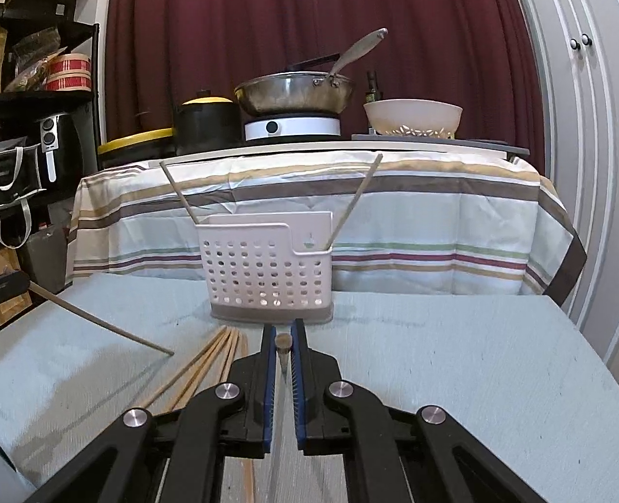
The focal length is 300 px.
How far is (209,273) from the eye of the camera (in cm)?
41.3

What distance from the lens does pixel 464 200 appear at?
1.620 feet

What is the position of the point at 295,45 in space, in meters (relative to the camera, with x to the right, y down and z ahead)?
(-0.033, -0.788, 0.943)

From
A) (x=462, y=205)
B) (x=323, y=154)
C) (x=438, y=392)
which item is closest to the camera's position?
(x=438, y=392)

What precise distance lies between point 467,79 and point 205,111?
35.43 inches

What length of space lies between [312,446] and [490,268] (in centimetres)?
55.8

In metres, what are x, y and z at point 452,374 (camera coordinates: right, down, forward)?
(0.166, 0.137, 0.290)

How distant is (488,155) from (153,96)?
1.276 m

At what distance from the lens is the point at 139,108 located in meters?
1.058

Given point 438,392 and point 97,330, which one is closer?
point 438,392

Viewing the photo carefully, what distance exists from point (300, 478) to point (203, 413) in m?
0.189

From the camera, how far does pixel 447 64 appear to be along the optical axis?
0.830m

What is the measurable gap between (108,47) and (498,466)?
1632 millimetres

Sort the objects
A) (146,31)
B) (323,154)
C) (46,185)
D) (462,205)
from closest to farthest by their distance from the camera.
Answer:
(462,205), (323,154), (46,185), (146,31)

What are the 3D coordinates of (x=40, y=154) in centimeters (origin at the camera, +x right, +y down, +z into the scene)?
(-91.8, -35.2, 66.8)

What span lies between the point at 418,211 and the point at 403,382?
1.084 ft

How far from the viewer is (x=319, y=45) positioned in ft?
2.934

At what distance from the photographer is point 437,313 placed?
0.414 m

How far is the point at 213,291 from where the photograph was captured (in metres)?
0.423

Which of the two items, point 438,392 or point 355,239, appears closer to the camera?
point 438,392

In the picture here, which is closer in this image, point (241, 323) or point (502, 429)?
point (502, 429)

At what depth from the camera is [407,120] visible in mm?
554

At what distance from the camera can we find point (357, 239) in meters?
0.567
